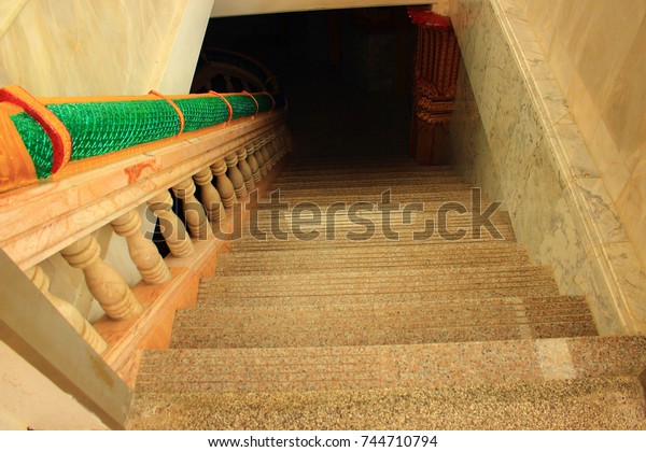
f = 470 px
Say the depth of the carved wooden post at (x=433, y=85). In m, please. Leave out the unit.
3.89
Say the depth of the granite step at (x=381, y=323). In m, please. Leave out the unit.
1.40
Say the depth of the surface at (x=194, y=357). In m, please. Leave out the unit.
1.20
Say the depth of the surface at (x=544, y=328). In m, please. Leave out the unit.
1.38
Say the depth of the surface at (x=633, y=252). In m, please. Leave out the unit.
1.36
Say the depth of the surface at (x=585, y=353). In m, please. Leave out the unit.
1.16
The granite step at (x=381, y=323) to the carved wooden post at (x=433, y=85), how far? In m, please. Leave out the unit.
2.98
